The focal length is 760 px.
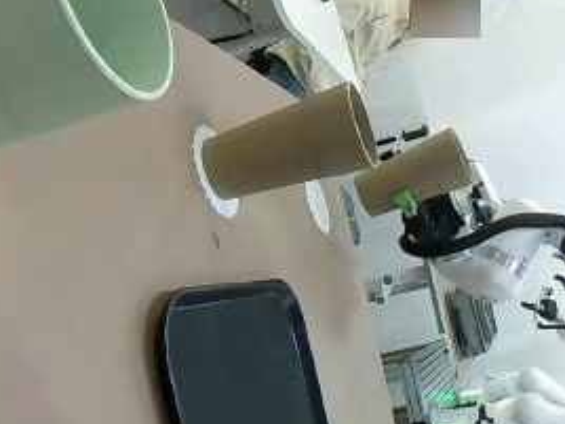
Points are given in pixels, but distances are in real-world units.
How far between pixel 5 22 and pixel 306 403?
65.7cm

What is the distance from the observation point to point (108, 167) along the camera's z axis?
56.7 cm

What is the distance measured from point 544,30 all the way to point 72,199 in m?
3.638

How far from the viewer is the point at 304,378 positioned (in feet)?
2.794

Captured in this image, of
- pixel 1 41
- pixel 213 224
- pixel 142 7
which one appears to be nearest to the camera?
pixel 1 41

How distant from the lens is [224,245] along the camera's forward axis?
742mm

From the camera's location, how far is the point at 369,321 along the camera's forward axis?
1.256 metres

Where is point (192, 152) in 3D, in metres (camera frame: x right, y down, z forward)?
(-0.084, -0.057, 0.727)

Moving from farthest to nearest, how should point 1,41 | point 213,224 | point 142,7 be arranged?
point 213,224, point 142,7, point 1,41

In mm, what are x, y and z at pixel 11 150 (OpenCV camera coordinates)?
(-166, -41, 453)

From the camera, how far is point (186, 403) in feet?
1.876

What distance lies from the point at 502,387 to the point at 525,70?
166.6 centimetres

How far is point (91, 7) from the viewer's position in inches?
12.65

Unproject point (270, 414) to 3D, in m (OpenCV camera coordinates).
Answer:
(-0.010, 0.197, 0.729)

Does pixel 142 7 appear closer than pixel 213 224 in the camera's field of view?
Yes

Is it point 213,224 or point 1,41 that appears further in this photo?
point 213,224

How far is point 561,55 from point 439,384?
1862 millimetres

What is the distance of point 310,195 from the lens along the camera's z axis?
3.615ft

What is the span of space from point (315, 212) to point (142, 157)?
504 mm

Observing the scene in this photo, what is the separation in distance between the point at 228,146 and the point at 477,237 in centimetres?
50.8

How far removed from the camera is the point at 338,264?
1143 mm

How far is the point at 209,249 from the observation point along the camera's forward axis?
0.702 m
